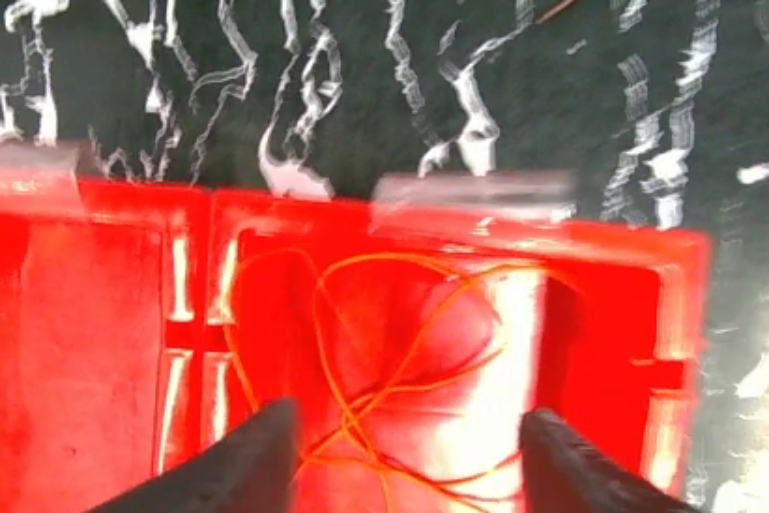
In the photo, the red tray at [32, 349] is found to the left of the gripper.
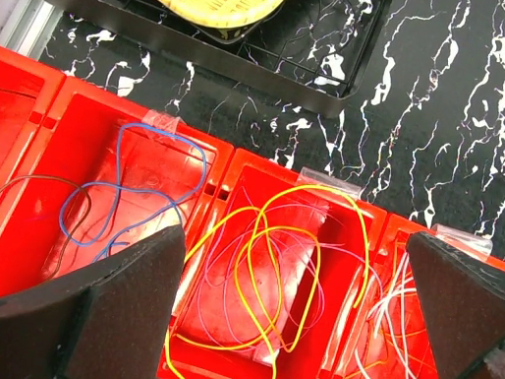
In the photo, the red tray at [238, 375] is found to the left of the gripper.
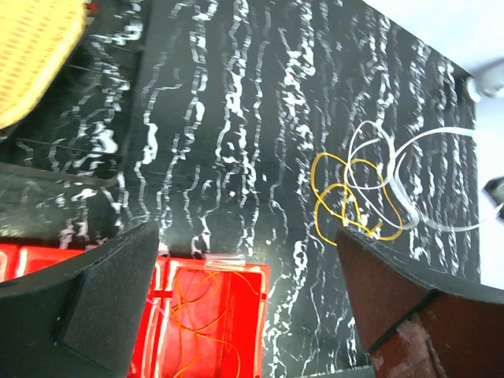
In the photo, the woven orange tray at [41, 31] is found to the left of the gripper.
